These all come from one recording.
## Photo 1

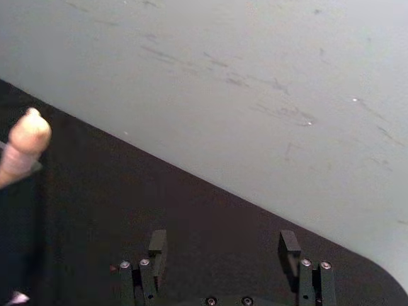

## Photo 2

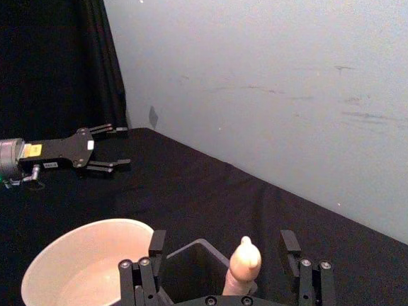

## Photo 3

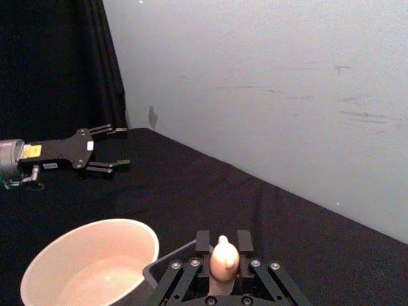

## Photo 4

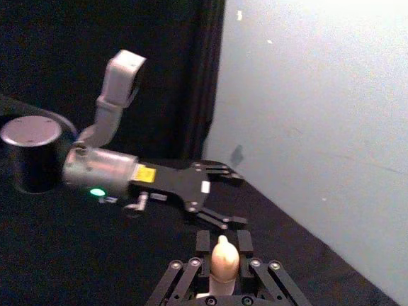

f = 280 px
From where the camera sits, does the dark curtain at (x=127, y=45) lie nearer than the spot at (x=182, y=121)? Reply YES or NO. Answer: YES
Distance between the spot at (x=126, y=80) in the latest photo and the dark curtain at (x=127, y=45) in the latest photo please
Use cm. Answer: 67.6 cm
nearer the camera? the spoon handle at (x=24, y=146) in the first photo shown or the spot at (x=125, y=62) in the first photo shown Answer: The spoon handle at (x=24, y=146) in the first photo shown
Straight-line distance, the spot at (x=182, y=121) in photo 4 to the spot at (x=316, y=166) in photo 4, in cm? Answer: 56.9 cm
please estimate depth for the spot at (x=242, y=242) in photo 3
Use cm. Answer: 14.9 cm
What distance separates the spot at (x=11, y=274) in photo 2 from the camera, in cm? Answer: 37.6 cm
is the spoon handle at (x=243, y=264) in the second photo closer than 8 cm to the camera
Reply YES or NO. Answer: NO
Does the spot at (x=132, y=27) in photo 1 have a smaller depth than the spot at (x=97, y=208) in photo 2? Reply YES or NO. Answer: YES
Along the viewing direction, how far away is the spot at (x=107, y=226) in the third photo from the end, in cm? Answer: 34.4 cm
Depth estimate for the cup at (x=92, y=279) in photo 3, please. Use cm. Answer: 33.0 cm
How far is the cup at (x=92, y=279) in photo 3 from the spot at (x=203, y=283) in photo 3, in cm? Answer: 25.3 cm
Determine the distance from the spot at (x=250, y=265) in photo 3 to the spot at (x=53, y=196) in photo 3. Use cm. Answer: 54.1 cm
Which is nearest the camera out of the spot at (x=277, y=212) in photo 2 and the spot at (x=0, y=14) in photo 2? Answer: The spot at (x=277, y=212) in photo 2
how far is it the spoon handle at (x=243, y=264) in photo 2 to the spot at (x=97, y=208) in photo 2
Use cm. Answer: 41.4 cm
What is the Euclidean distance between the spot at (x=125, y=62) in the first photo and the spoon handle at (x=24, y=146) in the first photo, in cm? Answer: 31.8 cm
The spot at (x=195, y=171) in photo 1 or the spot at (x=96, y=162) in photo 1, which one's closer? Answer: The spot at (x=96, y=162) in photo 1
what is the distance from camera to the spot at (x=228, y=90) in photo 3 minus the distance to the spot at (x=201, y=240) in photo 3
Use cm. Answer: 41.4 cm
